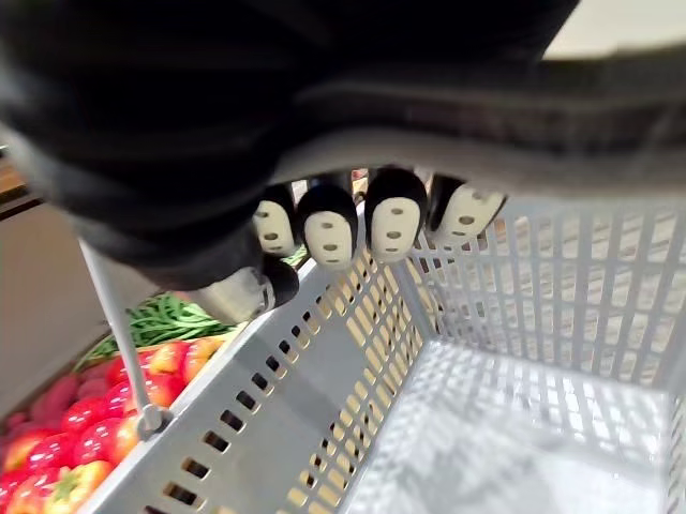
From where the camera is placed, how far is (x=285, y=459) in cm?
22.6

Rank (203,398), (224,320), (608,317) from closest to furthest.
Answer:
(224,320) → (203,398) → (608,317)

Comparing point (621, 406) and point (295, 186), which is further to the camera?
point (621, 406)

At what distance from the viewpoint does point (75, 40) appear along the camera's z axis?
39 millimetres

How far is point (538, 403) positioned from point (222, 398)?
25.8cm

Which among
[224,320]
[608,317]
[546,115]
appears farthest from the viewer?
[608,317]

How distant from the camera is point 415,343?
14.25 inches

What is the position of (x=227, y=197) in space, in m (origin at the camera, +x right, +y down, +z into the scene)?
(-0.021, -0.014, 0.062)

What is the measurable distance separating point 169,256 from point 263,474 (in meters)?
0.197

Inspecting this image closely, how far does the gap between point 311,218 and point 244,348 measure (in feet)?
0.421

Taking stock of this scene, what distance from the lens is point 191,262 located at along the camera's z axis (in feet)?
0.235

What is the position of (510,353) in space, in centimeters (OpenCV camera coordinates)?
(17.1, 8.2, 31.4)

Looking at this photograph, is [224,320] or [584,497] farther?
[584,497]

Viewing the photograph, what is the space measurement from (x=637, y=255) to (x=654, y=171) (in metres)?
0.219

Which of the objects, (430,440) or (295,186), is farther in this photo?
(430,440)

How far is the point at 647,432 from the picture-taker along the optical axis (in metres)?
0.247

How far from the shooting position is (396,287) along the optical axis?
1.047ft

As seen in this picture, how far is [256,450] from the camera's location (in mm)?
205

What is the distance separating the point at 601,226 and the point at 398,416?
228mm

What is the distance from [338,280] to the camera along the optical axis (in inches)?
10.04

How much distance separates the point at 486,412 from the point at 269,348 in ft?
0.677

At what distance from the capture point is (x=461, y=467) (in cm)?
26.8

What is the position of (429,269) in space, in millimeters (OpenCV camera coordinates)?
(89, 0, 301)
